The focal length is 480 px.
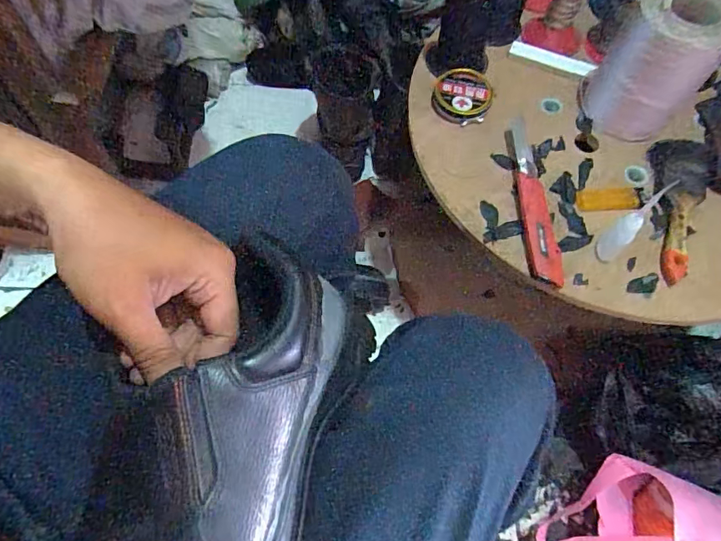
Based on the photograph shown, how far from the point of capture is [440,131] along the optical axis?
59.0 cm

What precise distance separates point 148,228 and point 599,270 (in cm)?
44.2

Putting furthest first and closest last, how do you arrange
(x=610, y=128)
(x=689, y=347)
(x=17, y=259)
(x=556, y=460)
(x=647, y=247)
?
(x=17, y=259) → (x=556, y=460) → (x=689, y=347) → (x=610, y=128) → (x=647, y=247)

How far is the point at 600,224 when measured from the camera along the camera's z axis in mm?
526

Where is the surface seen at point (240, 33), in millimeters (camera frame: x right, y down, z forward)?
(-251, -495, 1010)

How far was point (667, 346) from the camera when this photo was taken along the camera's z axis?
671mm

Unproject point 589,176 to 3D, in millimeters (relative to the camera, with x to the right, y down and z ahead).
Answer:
(266, -109, 559)

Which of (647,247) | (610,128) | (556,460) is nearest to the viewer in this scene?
(647,247)

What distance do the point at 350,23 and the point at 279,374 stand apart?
94.5cm

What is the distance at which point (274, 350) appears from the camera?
0.269 m

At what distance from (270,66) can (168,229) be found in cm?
90.6

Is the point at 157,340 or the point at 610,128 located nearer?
the point at 157,340

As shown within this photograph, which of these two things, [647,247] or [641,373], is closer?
[647,247]

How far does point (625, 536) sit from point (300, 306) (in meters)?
0.561

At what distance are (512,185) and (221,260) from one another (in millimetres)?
386

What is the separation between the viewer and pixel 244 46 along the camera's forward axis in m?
1.024

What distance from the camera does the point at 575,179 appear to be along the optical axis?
55.6cm

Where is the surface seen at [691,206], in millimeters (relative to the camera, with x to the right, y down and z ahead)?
(366, -71, 533)

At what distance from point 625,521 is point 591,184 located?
0.426 m

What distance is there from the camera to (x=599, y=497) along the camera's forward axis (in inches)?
24.30

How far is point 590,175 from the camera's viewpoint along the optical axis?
0.559 meters

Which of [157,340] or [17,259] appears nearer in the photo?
[157,340]

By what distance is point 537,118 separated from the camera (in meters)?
0.598
